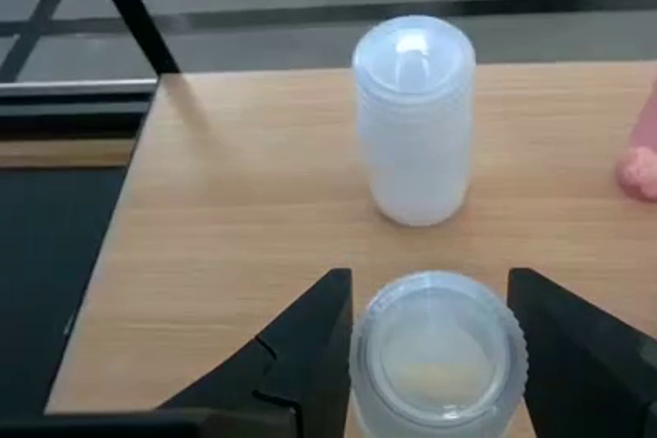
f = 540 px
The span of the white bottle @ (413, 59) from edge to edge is 3.2 cm.
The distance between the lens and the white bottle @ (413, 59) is 13.7 cm.
